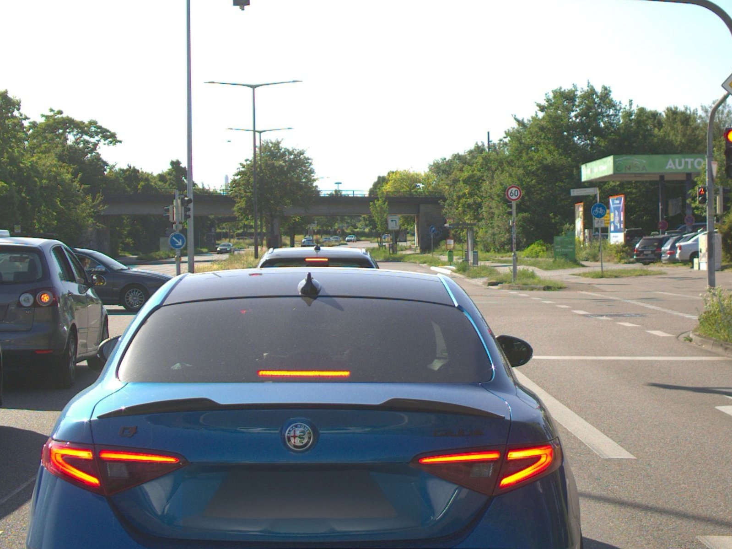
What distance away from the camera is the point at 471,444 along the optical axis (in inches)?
183

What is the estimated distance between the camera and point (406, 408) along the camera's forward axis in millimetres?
4674

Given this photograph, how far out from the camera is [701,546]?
811 cm

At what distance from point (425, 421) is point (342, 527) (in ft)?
1.28

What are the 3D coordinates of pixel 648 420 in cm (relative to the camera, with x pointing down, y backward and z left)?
(129, -1387, -250)

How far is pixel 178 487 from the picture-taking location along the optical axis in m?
4.65

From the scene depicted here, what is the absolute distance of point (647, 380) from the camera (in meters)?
18.0

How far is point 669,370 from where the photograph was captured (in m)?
19.4

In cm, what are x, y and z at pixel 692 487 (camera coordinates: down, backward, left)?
(135, -1004, -209)

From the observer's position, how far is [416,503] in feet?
15.1

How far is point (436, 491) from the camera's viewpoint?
467cm

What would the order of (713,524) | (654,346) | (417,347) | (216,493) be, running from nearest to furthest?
(216,493)
(417,347)
(713,524)
(654,346)

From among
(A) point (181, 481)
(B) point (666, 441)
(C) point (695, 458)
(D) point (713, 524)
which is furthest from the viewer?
(B) point (666, 441)

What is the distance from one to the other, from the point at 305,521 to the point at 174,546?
394 mm

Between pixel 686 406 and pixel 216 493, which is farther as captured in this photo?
pixel 686 406

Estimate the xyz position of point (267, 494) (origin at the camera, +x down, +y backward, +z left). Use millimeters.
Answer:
(627, -4502, 282)

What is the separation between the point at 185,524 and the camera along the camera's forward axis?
4.63 m

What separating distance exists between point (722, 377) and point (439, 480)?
1456 centimetres

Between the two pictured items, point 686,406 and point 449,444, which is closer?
point 449,444

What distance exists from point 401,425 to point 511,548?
0.49m

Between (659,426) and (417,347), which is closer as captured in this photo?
(417,347)

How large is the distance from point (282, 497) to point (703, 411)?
424 inches

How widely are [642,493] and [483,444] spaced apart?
528cm
